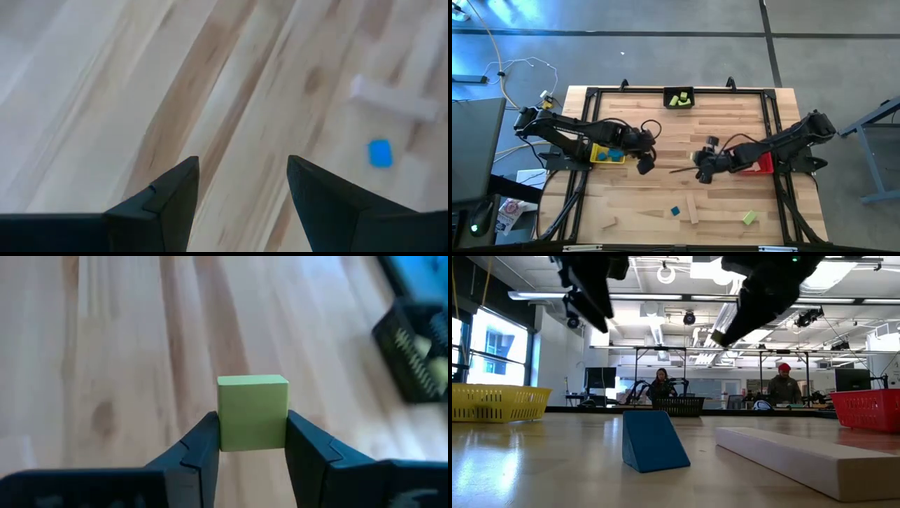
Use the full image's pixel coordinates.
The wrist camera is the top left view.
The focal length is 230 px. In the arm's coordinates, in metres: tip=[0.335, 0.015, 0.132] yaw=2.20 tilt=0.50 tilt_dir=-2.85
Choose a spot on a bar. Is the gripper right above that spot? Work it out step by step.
Bar: at (392, 98)
Going straight down, the gripper lands at: (212, 161)
Error right in the image: about 0.242 m
Error up in the image: about 0.081 m
Image right, in the arm's axes = (cos(yaw), sin(yaw)) = (cos(2.20), sin(2.20)) = (-0.589, 0.808)
Image up, in the arm's axes = (-sin(yaw), cos(yaw)) = (-0.808, -0.589)
Move = error right * image right + error up * image up = 0.242 * (-0.589, 0.808) + 0.081 * (-0.808, -0.589) = (-0.208, 0.148) m
Target = tip + move = (0.335, 0.015) + (-0.208, 0.148) = (0.127, 0.163) m
Distance to move = sqrt((-0.208)^2 + 0.148^2) = 0.255 m
Lined up (within 0.02 m)? 0.255 >= 0.02, so no
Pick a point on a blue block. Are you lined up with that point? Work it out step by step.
Blue block: at (379, 152)
Going straight down, the gripper lands at: (212, 161)
Error right in the image: about 0.212 m
Error up in the image: about 0.010 m
Image right, in the arm's axes = (cos(yaw), sin(yaw)) = (cos(2.20), sin(2.20)) = (-0.589, 0.808)
Image up, in the arm's axes = (-sin(yaw), cos(yaw)) = (-0.808, -0.589)
Move = error right * image right + error up * image up = 0.212 * (-0.589, 0.808) + 0.010 * (-0.808, -0.589) = (-0.133, 0.165) m
Target = tip + move = (0.335, 0.015) + (-0.133, 0.165) = (0.202, 0.180) m
Distance to move = sqrt((-0.133)^2 + 0.165^2) = 0.212 m
Lined up (within 0.02 m)? 0.212 >= 0.02, so no
